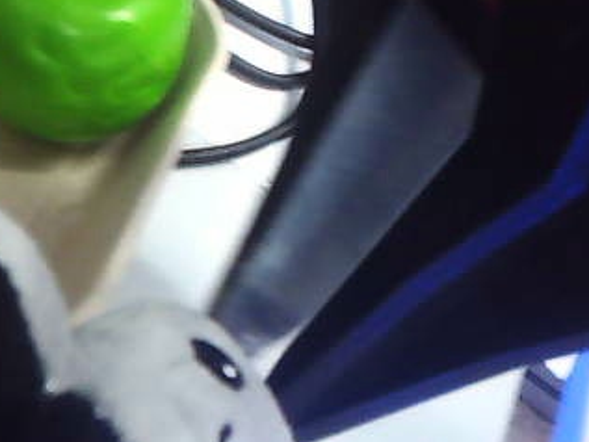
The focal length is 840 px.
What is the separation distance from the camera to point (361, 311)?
11.9cm

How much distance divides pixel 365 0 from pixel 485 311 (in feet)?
0.178

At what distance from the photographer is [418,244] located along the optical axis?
116mm

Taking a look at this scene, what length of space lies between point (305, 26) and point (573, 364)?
20.3 centimetres

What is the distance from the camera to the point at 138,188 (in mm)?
264

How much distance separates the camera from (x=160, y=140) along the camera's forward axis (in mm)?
280

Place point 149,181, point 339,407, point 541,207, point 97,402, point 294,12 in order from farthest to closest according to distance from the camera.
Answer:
point 294,12, point 149,181, point 339,407, point 541,207, point 97,402

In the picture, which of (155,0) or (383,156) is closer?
(383,156)

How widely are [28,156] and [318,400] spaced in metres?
0.202

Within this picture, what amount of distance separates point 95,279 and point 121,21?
85 mm

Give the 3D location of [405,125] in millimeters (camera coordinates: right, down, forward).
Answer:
(19, -16, 143)

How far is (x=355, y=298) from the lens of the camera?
12.0 cm

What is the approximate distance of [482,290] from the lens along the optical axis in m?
0.129

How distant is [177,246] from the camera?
323 millimetres

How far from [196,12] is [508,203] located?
227 millimetres

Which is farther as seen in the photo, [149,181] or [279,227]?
[149,181]

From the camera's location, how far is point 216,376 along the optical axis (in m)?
0.101

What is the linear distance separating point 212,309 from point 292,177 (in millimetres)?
26

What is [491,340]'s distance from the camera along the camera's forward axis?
0.415ft

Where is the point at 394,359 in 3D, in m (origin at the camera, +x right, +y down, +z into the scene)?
(0.015, 0.021, 0.128)

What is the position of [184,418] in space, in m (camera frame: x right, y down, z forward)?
(-0.012, 0.021, 0.088)

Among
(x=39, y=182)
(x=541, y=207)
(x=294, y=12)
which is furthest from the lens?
(x=294, y=12)

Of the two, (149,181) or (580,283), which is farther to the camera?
(149,181)
